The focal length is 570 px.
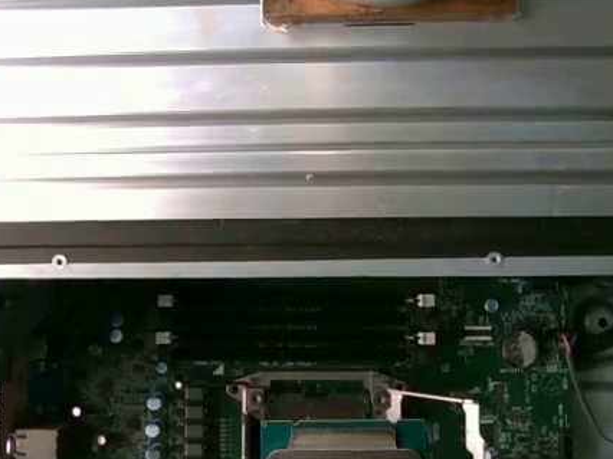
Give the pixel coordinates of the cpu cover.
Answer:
[466, 445]

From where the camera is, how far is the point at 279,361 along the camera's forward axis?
12.57 inches

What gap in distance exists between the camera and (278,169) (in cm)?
36.5

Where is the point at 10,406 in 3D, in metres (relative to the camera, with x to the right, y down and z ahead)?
(-0.157, 0.094, 0.294)

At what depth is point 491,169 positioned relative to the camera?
0.360m

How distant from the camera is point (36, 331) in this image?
0.309m

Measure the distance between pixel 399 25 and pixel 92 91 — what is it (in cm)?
20.2

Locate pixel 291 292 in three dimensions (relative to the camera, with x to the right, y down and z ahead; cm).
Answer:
(-0.9, 3.7, 32.6)

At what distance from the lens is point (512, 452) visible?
30.9 centimetres

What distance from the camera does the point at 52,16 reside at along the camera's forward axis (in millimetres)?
386

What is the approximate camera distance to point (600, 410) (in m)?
0.326

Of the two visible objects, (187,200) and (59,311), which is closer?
(59,311)

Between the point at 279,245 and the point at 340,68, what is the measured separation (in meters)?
0.222

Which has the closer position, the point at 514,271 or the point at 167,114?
the point at 514,271

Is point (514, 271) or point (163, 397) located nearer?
point (514, 271)

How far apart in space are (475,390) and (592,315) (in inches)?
3.37

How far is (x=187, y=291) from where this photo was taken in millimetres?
328

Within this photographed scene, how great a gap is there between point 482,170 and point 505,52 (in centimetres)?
7.7
